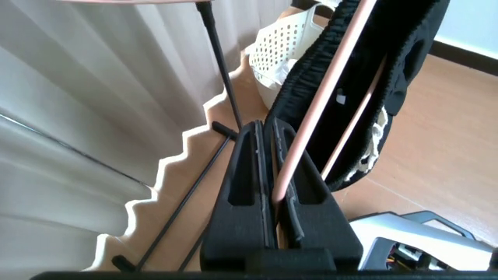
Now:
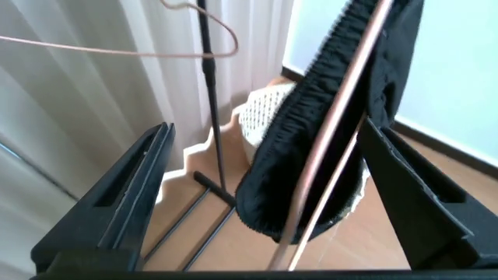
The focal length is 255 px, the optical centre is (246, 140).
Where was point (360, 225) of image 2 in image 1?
[386, 156]
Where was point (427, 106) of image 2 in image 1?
[465, 15]
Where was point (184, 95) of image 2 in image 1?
[186, 43]
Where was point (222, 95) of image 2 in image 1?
[226, 38]
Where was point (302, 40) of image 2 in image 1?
out of view
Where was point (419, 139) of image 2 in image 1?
[453, 56]
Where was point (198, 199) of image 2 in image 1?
[220, 148]
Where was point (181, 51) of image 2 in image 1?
out of view
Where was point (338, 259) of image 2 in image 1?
[364, 190]
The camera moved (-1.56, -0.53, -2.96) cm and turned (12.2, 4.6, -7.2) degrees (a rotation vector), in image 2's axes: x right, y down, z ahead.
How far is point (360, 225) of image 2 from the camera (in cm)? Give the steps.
Match in image 1: (386, 156)
Lens distortion: small
Corrected for the turn = (386, 156) rotated by (-12.2, -4.6, 7.2) degrees = (359, 227)
Parallax in y = 227 − 225 = 2 px, too small to triangulate
Depth ≈ 124.6 cm
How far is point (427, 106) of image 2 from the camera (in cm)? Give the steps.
Match in image 1: (465, 15)
Lens distortion: small
Corrected for the turn = (465, 15) rotated by (-12.2, -4.6, 7.2) degrees = (428, 105)
Parallax in x = 428 − 427 = 1 px, too small to triangulate
Depth ≈ 137.7 cm
